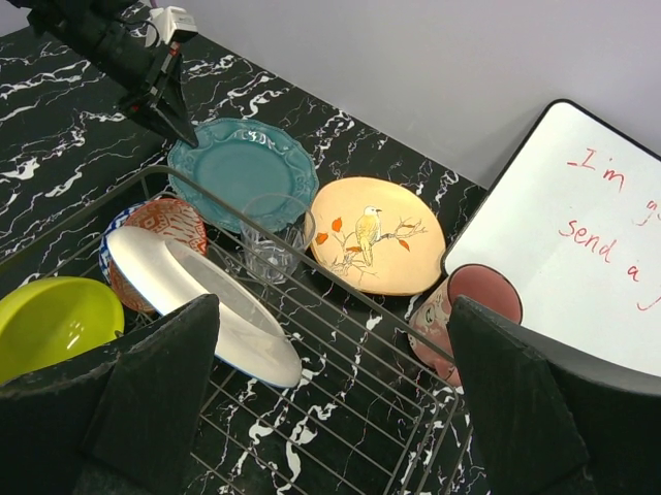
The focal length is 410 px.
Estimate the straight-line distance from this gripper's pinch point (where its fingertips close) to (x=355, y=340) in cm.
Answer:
35.6

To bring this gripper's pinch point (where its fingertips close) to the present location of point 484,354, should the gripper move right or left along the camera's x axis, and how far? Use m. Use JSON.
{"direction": "right", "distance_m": 0.043}

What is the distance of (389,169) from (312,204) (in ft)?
0.582

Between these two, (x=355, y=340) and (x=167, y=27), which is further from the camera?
(x=167, y=27)

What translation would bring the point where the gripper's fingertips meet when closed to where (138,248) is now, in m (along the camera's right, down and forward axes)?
(-0.141, -0.022, 0.145)

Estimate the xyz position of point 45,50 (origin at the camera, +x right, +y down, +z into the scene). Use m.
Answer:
(-0.460, -0.322, 0.638)

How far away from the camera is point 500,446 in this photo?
101 millimetres

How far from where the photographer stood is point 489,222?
1.762 feet

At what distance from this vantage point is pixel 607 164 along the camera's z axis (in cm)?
53.7

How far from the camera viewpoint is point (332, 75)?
2.269 ft

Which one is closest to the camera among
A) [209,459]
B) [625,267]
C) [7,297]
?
[7,297]

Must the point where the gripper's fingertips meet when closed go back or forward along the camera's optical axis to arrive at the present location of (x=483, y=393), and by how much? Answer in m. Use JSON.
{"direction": "back", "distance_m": 0.037}

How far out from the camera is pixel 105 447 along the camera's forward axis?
3.03 inches

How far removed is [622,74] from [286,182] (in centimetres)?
45.6

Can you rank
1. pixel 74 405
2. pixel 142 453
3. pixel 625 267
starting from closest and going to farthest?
pixel 74 405, pixel 142 453, pixel 625 267

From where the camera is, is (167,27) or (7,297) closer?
(7,297)

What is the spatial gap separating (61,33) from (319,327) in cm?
43.5

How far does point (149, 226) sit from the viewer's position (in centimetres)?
39.3

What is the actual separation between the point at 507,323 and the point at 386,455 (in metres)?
0.375

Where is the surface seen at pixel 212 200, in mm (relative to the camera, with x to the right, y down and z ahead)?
(-160, -67, 529)

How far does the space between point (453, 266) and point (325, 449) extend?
0.274m

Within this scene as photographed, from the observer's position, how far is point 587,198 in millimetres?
535

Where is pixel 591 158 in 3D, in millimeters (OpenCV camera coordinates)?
(345, -126, 539)

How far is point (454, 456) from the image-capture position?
0.445 metres

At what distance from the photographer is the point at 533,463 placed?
84 millimetres

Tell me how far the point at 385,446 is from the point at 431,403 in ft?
0.250

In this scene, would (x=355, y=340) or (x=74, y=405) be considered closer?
(x=74, y=405)
